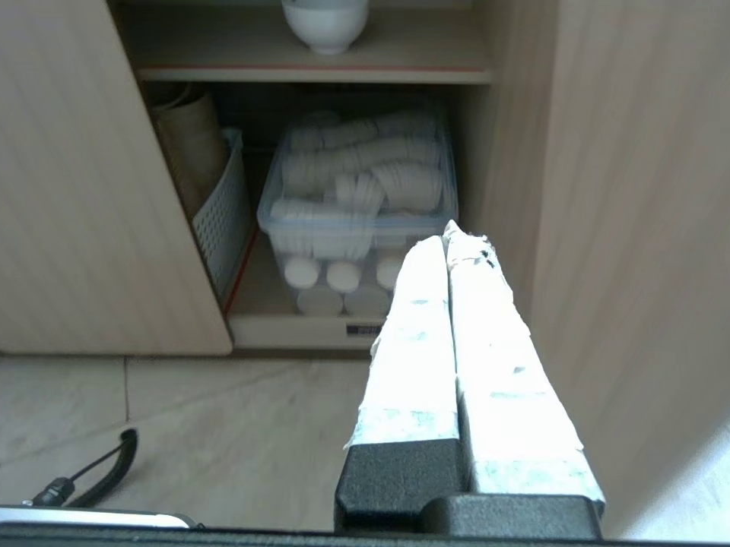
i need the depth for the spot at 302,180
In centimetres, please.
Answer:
About 85.8 cm.
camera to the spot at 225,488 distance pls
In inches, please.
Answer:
About 29.5 in.
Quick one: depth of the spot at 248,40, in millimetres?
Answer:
About 703 mm.
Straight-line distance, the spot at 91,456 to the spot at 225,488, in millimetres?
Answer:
About 229 mm.
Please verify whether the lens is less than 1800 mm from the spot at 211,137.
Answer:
Yes.
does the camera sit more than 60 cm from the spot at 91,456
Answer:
Yes.
